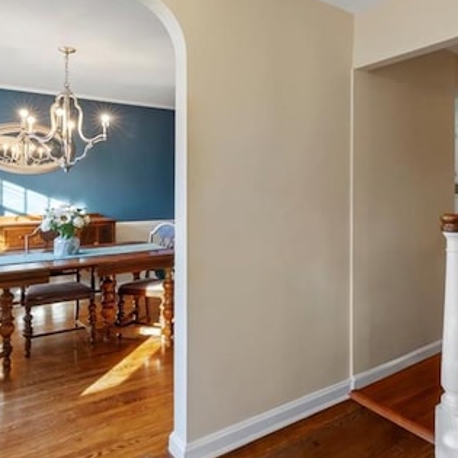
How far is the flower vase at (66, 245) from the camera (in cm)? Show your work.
Edges: (53, 247), (80, 247)
True span ≈ 23.0 cm
Apparent span = 80 − 53 = 27 px
Focal length ≈ 430 px
Depth = focal length × true span ÷ apparent span = 430 × 23.0 ÷ 27 = 366.3 cm
